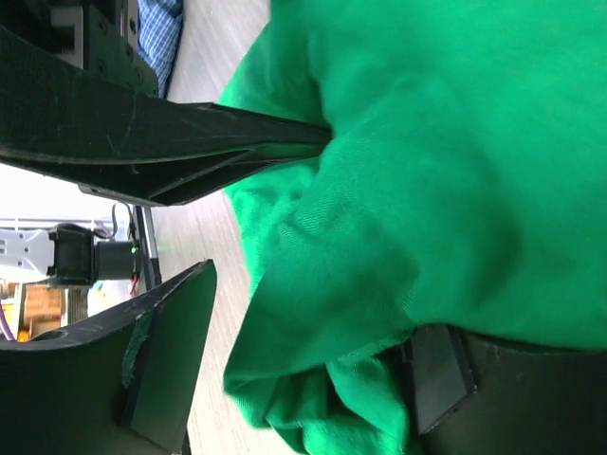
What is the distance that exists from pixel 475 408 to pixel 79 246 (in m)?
0.578

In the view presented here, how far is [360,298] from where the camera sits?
100 mm

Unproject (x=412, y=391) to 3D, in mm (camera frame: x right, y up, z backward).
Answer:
(32, -49, -111)

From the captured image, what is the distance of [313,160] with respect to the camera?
158 mm

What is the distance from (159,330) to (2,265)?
1.587ft

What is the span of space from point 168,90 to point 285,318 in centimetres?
47.9

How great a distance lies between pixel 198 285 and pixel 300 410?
0.193 feet

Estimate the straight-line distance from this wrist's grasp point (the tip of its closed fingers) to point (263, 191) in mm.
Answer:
46

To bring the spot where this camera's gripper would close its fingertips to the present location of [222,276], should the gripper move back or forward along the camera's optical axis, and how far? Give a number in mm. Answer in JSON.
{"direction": "forward", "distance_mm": 165}

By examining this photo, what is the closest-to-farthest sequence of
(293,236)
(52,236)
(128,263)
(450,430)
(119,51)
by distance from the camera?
(450,430), (293,236), (119,51), (52,236), (128,263)

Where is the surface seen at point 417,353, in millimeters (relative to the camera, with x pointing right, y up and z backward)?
(32, -36, -106)

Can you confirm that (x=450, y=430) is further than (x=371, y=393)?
No

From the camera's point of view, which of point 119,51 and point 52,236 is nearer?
point 119,51

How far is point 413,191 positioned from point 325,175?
2.8 cm

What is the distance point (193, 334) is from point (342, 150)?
7.5 centimetres

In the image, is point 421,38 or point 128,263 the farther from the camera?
point 128,263

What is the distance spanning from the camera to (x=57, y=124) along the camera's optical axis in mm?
78

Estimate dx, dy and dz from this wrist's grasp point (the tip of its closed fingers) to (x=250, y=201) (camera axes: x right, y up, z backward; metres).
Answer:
(-0.023, 0.030, -0.030)

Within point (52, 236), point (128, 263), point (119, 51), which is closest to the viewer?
point (119, 51)

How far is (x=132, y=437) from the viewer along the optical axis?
82 millimetres

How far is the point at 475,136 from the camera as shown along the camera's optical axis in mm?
89

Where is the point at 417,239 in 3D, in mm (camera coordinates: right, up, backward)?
(27, -3, -90)

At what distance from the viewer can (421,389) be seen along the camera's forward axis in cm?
10.3

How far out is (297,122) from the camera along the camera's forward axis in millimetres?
138

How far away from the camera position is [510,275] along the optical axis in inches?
3.26

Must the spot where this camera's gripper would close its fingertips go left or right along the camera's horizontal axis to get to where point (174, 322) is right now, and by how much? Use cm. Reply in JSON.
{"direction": "left", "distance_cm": 3.4}

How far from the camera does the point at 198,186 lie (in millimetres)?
157
